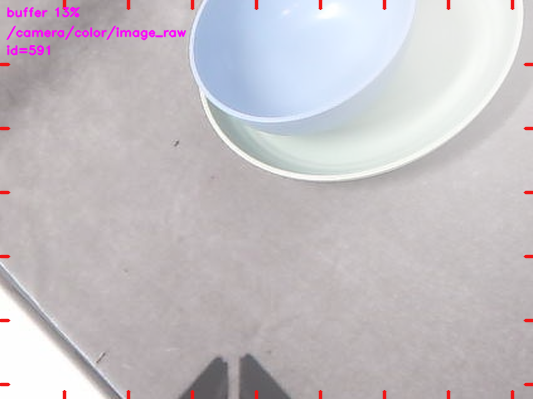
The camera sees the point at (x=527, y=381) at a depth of twenty-eight centimetres.
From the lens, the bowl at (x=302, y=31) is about forty centimetres away.
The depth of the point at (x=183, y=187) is thirty-nine centimetres.
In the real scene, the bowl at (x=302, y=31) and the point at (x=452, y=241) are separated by eighteen centimetres, point to point.
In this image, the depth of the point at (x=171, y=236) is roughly thirty-eight centimetres.
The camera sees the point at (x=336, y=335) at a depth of thirty-two centimetres.
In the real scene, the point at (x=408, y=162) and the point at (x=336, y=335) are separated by eleven centimetres, point to point.
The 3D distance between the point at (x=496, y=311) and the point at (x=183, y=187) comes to twenty-one centimetres.
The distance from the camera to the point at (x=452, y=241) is thirty-two centimetres.
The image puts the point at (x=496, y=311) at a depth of thirty centimetres.
